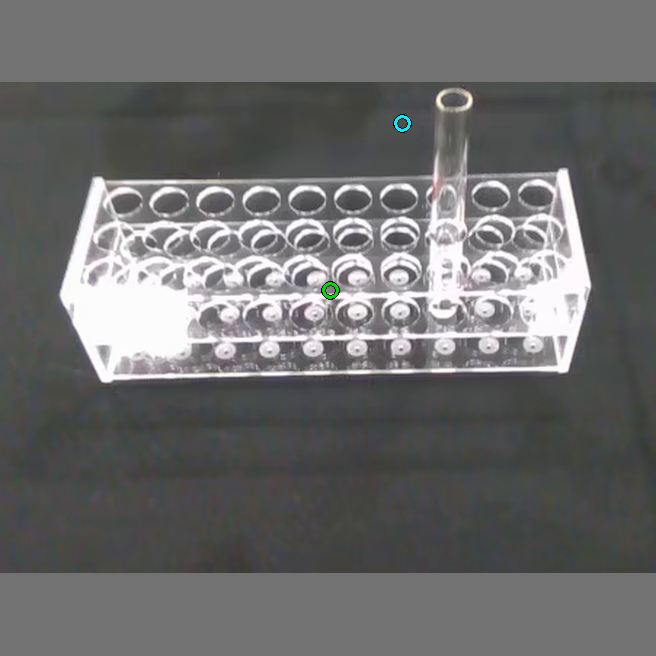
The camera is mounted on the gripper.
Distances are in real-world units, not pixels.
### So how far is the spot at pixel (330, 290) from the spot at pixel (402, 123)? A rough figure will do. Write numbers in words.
Nineteen centimetres.

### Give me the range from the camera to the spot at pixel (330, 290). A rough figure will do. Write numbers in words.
Forty-five centimetres.

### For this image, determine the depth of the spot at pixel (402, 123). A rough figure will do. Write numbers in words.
Fifty-nine centimetres.

